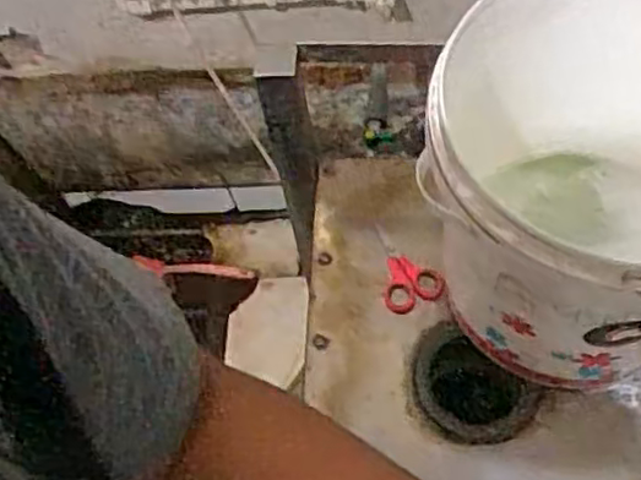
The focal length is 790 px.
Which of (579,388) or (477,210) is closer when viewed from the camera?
(477,210)

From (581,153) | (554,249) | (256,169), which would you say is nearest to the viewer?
(554,249)

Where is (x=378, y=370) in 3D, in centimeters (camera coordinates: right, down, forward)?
(6.0, 13.5, 82.1)

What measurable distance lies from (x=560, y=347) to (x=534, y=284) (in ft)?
0.389

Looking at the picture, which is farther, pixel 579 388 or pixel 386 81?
pixel 386 81

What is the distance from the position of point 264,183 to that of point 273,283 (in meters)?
0.215

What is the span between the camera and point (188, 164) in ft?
5.202

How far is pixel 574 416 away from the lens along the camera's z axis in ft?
2.509

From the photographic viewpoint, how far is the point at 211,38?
1250 millimetres

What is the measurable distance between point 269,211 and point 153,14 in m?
0.546

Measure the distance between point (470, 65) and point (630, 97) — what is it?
165 millimetres

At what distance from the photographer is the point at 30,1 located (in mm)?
1251

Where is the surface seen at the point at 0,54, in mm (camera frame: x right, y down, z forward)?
(-505, -298, 1347)

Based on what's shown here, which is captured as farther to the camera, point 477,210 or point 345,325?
point 345,325

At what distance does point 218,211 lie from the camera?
5.525 feet

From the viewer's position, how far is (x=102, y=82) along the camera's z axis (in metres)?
1.353

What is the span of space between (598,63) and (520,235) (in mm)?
284

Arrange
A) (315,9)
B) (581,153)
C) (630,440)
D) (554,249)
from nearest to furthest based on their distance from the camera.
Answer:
1. (554,249)
2. (630,440)
3. (581,153)
4. (315,9)

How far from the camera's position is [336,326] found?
84.3 cm

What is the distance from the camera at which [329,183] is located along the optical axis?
913 millimetres

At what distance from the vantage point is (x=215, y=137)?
1.503m

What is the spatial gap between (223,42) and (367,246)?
20.75 inches

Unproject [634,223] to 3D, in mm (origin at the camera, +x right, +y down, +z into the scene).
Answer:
(353, -18, 850)
